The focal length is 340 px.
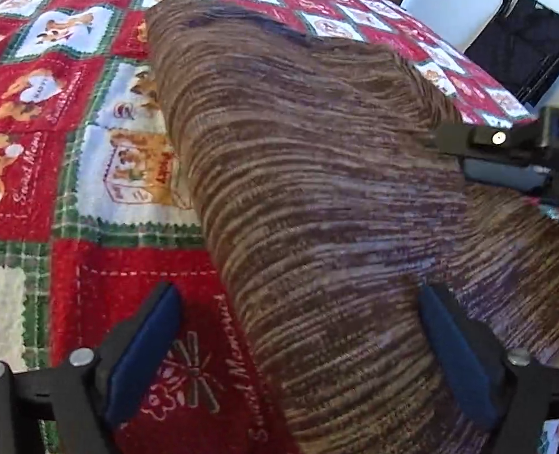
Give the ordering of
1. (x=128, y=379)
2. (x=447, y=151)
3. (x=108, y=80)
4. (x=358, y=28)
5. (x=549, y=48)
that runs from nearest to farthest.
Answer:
(x=128, y=379) → (x=447, y=151) → (x=108, y=80) → (x=358, y=28) → (x=549, y=48)

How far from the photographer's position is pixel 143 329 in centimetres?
8.5

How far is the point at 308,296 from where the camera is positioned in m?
0.089

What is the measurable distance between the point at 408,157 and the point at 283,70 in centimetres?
7.7

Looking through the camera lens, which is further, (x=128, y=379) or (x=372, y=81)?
(x=372, y=81)

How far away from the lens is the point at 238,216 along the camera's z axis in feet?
0.332

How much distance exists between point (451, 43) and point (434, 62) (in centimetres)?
209.9

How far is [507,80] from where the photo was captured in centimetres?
143.0

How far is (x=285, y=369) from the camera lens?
0.082 meters

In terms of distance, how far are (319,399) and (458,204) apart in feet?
0.416

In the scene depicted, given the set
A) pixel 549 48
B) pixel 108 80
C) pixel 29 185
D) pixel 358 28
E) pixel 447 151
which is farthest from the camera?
pixel 549 48

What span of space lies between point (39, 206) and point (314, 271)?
11.6cm

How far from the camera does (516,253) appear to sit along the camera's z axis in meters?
0.145

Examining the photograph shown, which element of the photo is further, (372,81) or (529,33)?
(529,33)

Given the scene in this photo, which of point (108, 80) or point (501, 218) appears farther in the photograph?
point (108, 80)

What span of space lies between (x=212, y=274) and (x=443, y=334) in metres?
0.084

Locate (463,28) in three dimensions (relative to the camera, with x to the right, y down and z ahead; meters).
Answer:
(1.249, -1.331, 1.783)

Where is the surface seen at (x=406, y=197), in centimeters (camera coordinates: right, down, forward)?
(5.4, -1.2, 14.0)

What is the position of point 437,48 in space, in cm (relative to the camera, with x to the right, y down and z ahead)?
(26.2, -29.2, 46.7)

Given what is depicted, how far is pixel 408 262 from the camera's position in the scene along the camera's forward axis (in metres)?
0.117

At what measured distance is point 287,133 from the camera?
125 millimetres

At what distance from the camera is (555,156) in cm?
10.5

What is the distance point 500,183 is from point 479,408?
165 mm
